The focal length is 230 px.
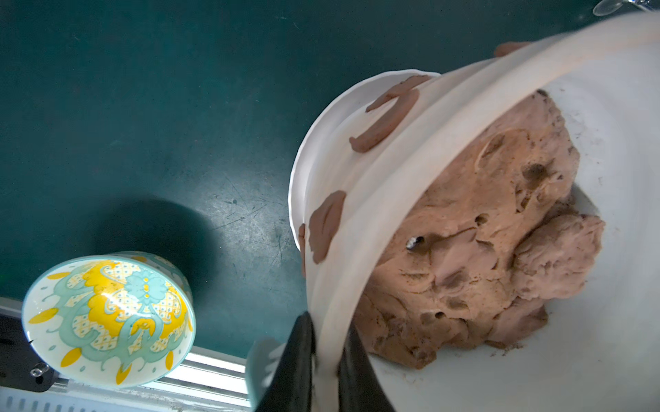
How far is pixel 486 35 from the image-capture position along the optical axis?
0.699ft

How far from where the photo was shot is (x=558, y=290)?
0.146 meters

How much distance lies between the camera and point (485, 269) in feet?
0.475

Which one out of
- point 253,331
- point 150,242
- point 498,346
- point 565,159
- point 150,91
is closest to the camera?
point 565,159

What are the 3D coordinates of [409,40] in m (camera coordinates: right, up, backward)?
(0.073, 0.134, -0.206)

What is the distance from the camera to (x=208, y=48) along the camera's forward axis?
0.621ft

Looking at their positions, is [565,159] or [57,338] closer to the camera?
[565,159]

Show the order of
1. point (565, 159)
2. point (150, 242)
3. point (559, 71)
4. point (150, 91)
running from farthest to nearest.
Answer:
point (150, 242)
point (150, 91)
point (565, 159)
point (559, 71)

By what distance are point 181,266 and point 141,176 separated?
93mm

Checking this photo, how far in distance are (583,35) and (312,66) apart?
0.578ft

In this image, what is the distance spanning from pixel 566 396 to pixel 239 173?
0.912ft

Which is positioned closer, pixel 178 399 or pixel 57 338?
pixel 57 338

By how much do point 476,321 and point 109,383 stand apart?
0.323 meters

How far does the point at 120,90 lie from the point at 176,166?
68 mm

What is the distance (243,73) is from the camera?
198 mm

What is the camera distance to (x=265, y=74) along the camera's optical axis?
7.87 inches

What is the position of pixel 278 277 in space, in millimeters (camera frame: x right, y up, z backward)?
(-55, -82, -261)

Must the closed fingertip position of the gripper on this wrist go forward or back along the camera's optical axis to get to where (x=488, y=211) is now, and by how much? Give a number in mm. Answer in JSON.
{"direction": "forward", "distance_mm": 38}

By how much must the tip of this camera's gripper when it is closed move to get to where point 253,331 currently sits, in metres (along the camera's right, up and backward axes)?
(-0.089, -0.100, -0.186)

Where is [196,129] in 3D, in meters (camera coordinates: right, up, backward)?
(-0.117, 0.059, -0.207)

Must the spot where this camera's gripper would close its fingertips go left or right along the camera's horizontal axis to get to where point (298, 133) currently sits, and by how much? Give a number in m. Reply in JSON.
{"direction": "left", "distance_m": 0.026}

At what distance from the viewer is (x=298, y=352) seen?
6.8 centimetres

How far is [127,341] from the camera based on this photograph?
9.36 inches

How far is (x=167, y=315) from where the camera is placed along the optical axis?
24.9 cm

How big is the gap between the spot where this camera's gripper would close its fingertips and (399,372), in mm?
99
